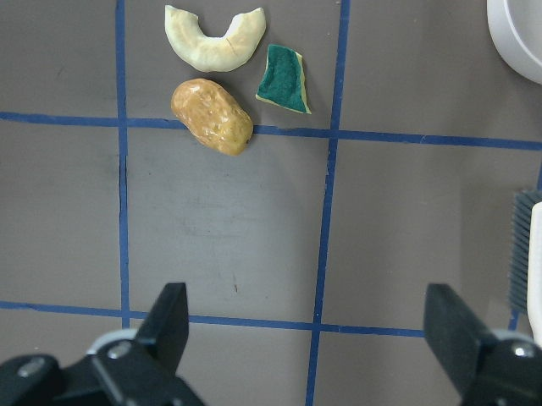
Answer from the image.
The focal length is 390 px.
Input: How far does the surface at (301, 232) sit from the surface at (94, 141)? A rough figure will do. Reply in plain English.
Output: A string stretched from the surface at (94, 141) to the surface at (301, 232) would measure 26 cm.
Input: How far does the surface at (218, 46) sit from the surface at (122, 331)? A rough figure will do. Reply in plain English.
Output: A string stretched from the surface at (122, 331) to the surface at (218, 46) would measure 35 cm.
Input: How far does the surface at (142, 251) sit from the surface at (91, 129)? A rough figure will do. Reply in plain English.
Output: A string stretched from the surface at (91, 129) to the surface at (142, 251) would measure 15 cm.
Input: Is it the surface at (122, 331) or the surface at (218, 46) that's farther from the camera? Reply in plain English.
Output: Checking the surface at (122, 331) against the surface at (218, 46), the farther from the camera turns out to be the surface at (122, 331).
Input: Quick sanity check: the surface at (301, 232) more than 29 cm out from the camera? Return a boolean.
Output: true
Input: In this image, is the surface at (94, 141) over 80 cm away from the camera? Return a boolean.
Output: false
